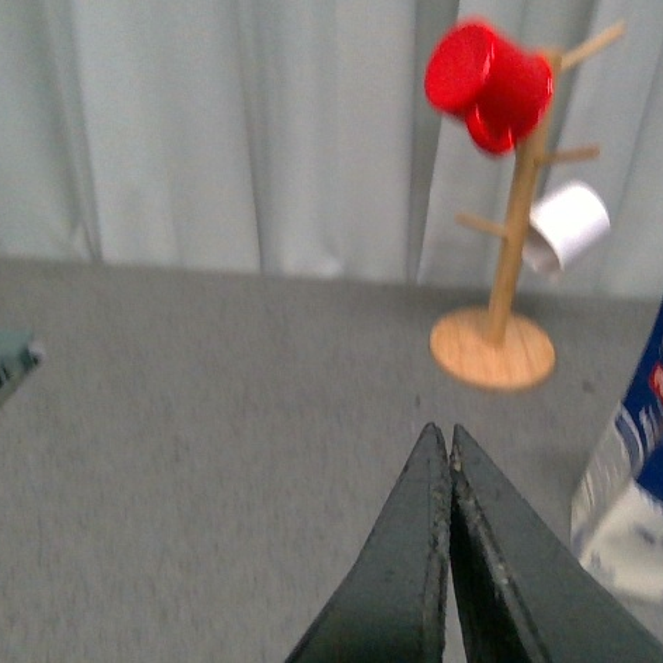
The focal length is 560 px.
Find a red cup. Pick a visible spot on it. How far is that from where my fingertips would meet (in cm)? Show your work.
Where the fingertips would meet: pixel (442, 436), depth ≈ 10.2 cm
Red cup: pixel (481, 79), depth ≈ 37.5 cm
Forward = object depth − fingertip depth = 37.5 − 10.2 = 27.3 cm
Right of the fingertips ≈ 5.4 cm
Down from the fingertips ≈ -19.0 cm
Distance = √(forward² + right² + down²) = √(27.3² + 5.4² + (-19.0)²) = 33.7 cm
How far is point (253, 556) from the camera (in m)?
0.379
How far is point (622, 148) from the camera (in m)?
0.591
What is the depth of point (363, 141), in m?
0.600
